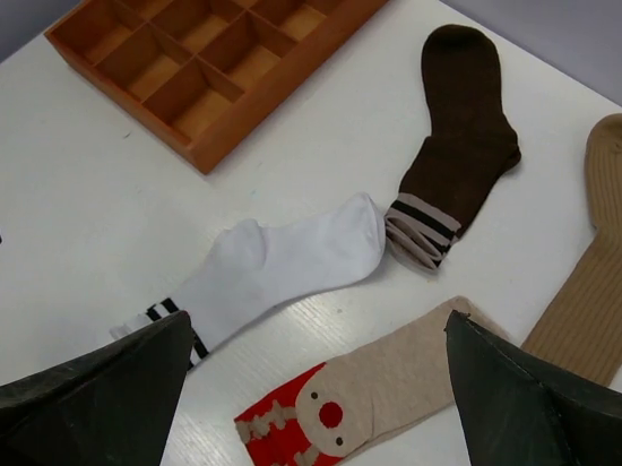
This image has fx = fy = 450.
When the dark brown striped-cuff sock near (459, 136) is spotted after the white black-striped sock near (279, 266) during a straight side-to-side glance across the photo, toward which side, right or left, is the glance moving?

Right

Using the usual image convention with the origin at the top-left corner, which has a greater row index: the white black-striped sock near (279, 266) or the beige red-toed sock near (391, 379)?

The beige red-toed sock

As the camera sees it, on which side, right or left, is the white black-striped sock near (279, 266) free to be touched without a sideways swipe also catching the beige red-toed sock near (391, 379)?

Left

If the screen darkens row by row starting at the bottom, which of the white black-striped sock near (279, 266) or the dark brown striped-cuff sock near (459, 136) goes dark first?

The white black-striped sock

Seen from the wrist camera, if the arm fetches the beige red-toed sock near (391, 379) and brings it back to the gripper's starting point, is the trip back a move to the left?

Yes

